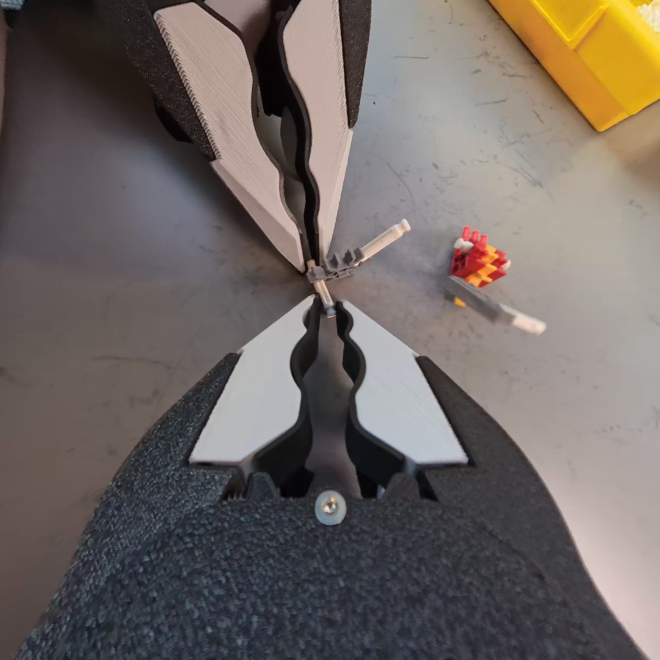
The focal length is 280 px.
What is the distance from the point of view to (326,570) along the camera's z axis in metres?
0.044

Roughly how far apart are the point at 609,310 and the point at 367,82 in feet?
0.738

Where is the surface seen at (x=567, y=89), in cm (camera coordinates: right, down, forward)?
(18.4, -18.6, 21.5)

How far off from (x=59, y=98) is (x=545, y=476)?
13.57 inches

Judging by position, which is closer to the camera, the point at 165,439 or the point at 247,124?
the point at 165,439

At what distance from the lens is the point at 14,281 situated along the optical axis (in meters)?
0.134

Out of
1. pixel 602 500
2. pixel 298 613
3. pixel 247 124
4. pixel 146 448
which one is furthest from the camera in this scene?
pixel 602 500

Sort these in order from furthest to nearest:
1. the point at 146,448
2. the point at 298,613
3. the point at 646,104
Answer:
the point at 646,104
the point at 146,448
the point at 298,613

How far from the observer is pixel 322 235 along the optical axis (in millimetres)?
140

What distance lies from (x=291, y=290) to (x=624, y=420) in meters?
0.213

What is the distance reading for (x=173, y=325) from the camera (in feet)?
0.462

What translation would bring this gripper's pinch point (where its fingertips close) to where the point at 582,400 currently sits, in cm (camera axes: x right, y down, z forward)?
(15.1, 5.6, 1.2)

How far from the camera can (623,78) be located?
17.9 cm

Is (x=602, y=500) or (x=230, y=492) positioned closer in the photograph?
(x=230, y=492)

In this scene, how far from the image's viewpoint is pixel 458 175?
0.616ft

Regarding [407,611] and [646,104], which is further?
[646,104]

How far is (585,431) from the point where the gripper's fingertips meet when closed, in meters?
0.166

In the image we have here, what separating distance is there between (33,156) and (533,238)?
29.9 centimetres

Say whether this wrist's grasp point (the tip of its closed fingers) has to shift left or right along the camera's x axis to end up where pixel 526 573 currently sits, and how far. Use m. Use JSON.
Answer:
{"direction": "right", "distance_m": 0.031}

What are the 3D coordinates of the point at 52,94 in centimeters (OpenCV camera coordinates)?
(-15.8, -13.4, 15.7)

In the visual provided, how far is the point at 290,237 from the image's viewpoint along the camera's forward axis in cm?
13.3

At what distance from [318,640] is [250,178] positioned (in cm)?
13.5

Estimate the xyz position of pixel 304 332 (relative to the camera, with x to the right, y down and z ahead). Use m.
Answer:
(-0.010, 0.001, 0.107)

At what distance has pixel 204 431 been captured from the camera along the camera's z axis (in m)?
0.070

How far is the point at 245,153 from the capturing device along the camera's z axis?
0.111 metres

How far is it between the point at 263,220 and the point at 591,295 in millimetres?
212

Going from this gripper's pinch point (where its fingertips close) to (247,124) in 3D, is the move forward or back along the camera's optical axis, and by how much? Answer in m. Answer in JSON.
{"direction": "back", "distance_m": 0.046}
